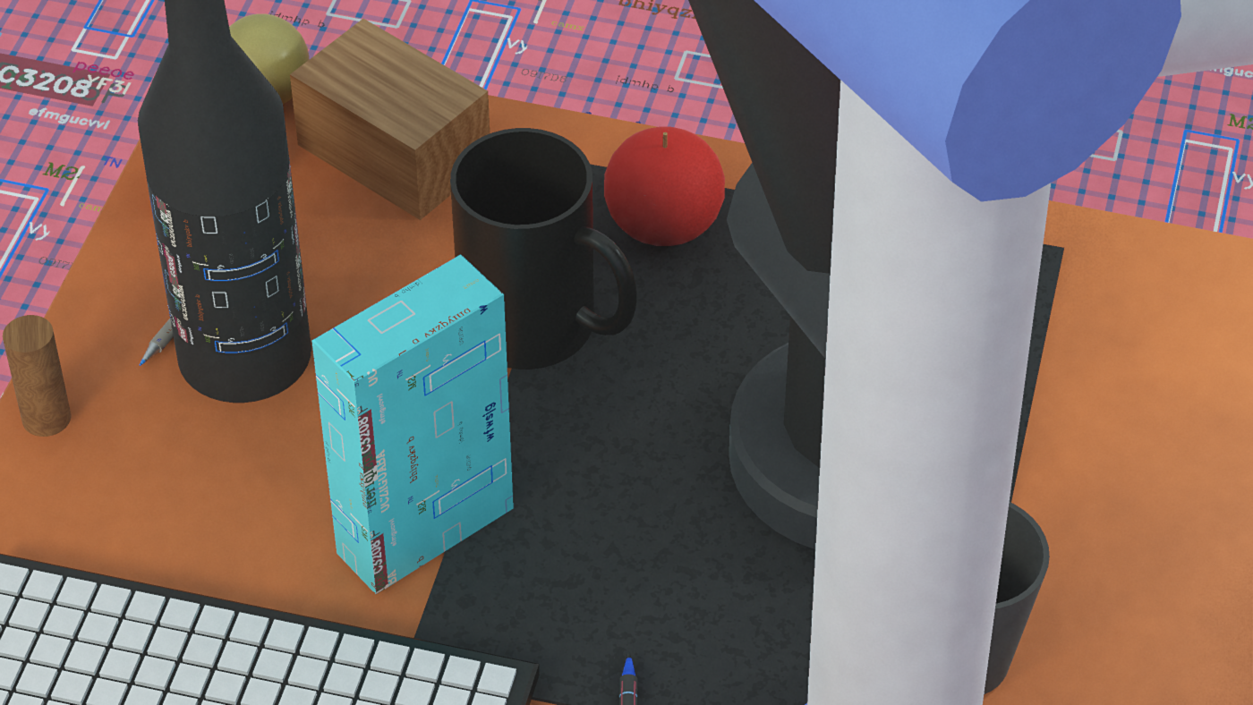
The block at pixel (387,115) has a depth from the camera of 1.75m.
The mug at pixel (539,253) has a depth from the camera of 1.63m.
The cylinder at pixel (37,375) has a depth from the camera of 1.63m.
